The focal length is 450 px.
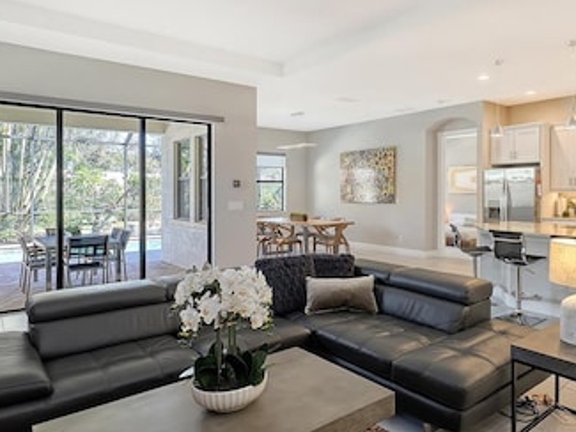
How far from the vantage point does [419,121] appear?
8.24m

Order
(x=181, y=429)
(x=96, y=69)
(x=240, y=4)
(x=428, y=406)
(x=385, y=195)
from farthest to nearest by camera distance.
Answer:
(x=385, y=195) → (x=96, y=69) → (x=240, y=4) → (x=428, y=406) → (x=181, y=429)

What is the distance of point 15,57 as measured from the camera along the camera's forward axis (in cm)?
521

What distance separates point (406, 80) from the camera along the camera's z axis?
5879mm

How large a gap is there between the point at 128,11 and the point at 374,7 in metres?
2.33

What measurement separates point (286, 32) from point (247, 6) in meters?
0.73

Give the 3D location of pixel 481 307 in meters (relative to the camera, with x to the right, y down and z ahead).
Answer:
(1.39, 0.65, 3.03)

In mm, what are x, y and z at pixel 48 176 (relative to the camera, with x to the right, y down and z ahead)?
(-2581, -468, 5668)

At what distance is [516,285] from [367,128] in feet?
18.5

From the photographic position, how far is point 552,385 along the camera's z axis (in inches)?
113

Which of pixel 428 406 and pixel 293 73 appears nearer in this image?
pixel 428 406

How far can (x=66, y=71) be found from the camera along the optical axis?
5.45m

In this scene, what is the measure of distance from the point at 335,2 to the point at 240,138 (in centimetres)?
286

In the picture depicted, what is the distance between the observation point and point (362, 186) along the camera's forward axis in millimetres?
9590

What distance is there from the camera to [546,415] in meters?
2.46

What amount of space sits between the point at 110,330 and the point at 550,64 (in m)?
5.16

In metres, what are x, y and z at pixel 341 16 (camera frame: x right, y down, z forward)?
(0.55, -1.95, 4.28)

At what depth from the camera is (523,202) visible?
21.7 ft

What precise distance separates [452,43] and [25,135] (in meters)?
4.76

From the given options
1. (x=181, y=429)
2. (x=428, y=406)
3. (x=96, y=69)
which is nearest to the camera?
(x=181, y=429)

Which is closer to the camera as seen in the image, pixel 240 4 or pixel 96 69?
pixel 240 4

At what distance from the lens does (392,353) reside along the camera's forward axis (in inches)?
102

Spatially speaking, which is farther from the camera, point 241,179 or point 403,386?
point 241,179
